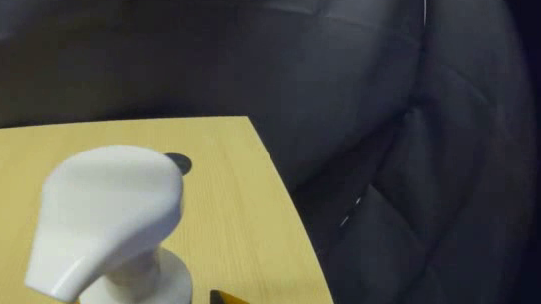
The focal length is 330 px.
In camera coordinates, the point at x=300, y=108 has a depth of 0.584 meters.
The actual distance between the point at x=168, y=302 and the point at x=106, y=206 is close to 0.064 meters.
In terms of distance to the camera, between the point at x=293, y=164 and the point at x=335, y=77 the larger belongs to the point at x=293, y=164.
The point at x=168, y=302 is at a depth of 0.104 meters.
Of the point at x=106, y=206 and the point at x=60, y=88, the one in front from the camera's view is the point at x=106, y=206.
In camera coordinates, the point at x=282, y=35 has a depth of 0.486 meters.
